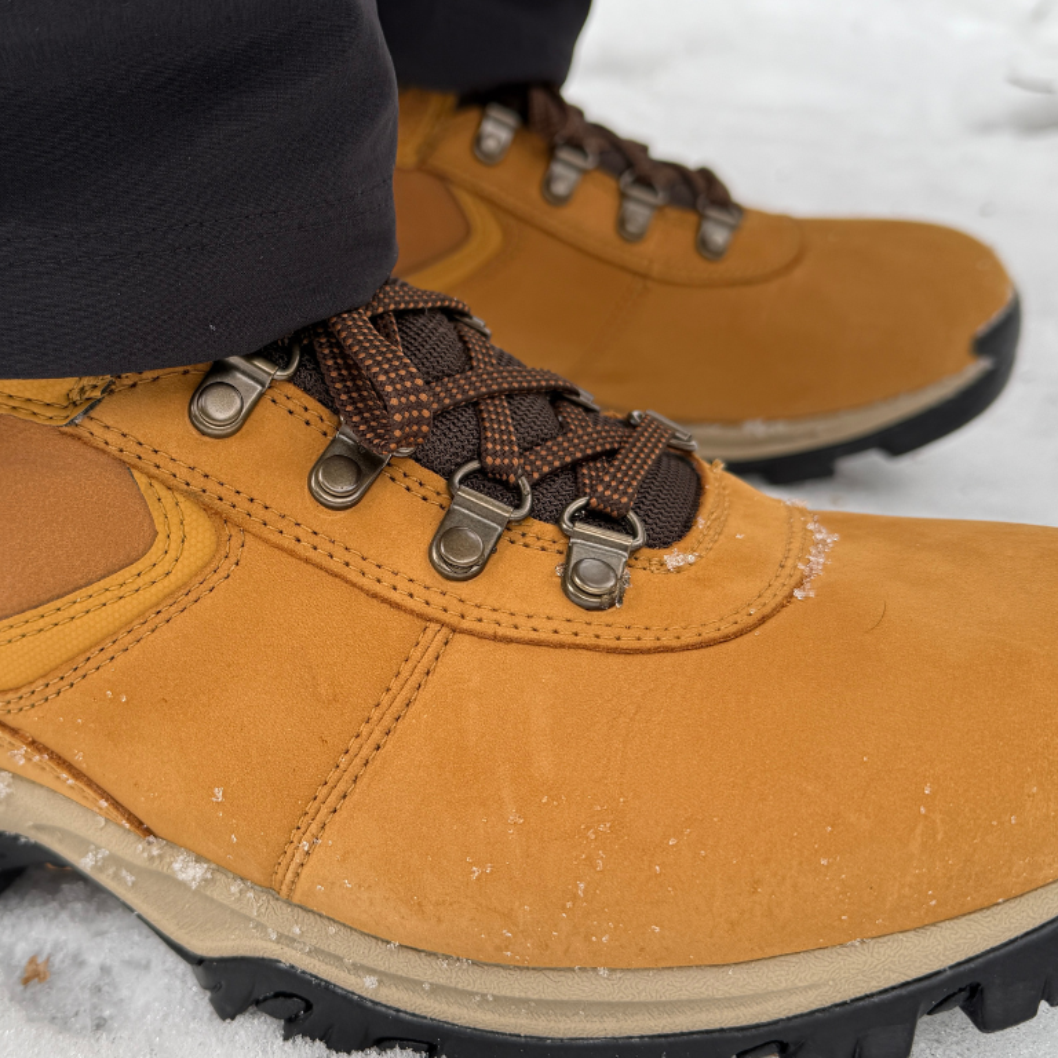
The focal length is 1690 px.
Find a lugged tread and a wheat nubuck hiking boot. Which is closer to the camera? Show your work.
Lugged tread: pixel (374, 1022), depth ≈ 31.1 cm
Wheat nubuck hiking boot: pixel (700, 285), depth ≈ 48.9 cm
Depths: 31.1 < 48.9
Closer to the camera: lugged tread
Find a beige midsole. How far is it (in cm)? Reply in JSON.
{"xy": [252, 918], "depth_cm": 31.3}
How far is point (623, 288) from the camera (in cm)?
48.7
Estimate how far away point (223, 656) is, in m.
0.308
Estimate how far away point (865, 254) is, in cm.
50.3
